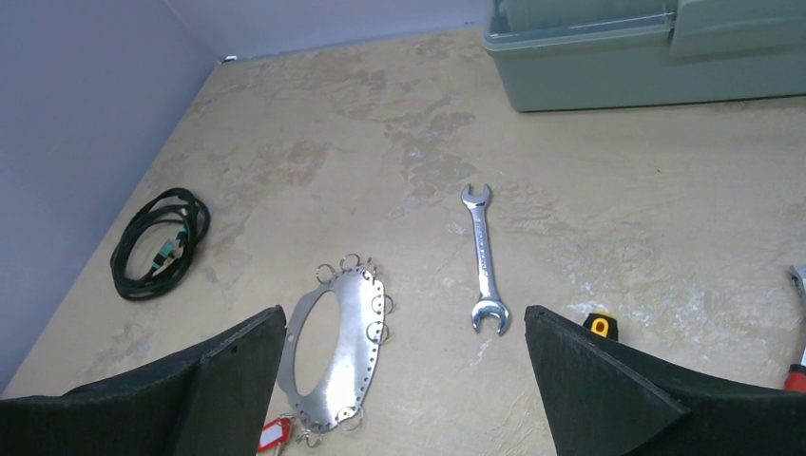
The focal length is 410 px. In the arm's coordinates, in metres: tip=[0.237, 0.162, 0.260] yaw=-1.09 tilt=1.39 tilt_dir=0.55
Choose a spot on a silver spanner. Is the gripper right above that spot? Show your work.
Silver spanner: at (490, 306)
Where the gripper would land: (518, 413)
Offset right in the picture ≈ -0.011 m
Offset up in the picture ≈ 0.094 m
Picture right, in the arm's axes = (cos(yaw), sin(yaw)) = (cos(-1.09), sin(-1.09)) = (0.462, -0.887)
Picture up, in the arm's axes = (-sin(yaw), cos(yaw)) = (0.887, 0.462)
Move = offset right * picture right + offset up * picture up = -0.011 * (0.462, -0.887) + 0.094 * (0.887, 0.462) = (0.078, 0.053) m
Goal = tip + move = (0.237, 0.162) + (0.078, 0.053) = (0.315, 0.215) m
Length of the move = sqrt(0.078^2 + 0.053^2) = 0.094 m
Lined up (within 0.02 m)? 0.094 >= 0.02, so no
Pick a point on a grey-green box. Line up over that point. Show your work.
Grey-green box: at (585, 54)
Where the gripper would land: (518, 413)
Offset right in the picture ≈ 0.122 m
Offset up in the picture ≈ 0.296 m
Picture right, in the arm's axes = (cos(yaw), sin(yaw)) = (cos(-1.09), sin(-1.09)) = (0.462, -0.887)
Picture up, in the arm's axes = (-sin(yaw), cos(yaw)) = (0.887, 0.462)
Move = offset right * picture right + offset up * picture up = 0.122 * (0.462, -0.887) + 0.296 * (0.887, 0.462) = (0.319, 0.029) m
Goal = tip + move = (0.237, 0.162) + (0.319, 0.029) = (0.556, 0.191) m
Length of the move = sqrt(0.319^2 + 0.029^2) = 0.320 m
Lined up already (within 0.02 m)? 0.320 >= 0.02, so no
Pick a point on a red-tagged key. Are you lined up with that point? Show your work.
Red-tagged key: at (276, 432)
Where the gripper would land: (518, 413)
Offset right in the picture ≈ -0.233 m
Offset up in the picture ≈ -0.006 m
Picture right, in the arm's axes = (cos(yaw), sin(yaw)) = (cos(-1.09), sin(-1.09)) = (0.462, -0.887)
Picture up, in the arm's axes = (-sin(yaw), cos(yaw)) = (0.887, 0.462)
Move = offset right * picture right + offset up * picture up = -0.233 * (0.462, -0.887) + (-0.006) * (0.887, 0.462) = (-0.113, 0.204) m
Goal = tip + move = (0.237, 0.162) + (-0.113, 0.204) = (0.124, 0.366) m
Length of the move = sqrt((-0.113)^2 + 0.204^2) = 0.233 m
Lined up (within 0.02 m)? 0.233 >= 0.02, so no
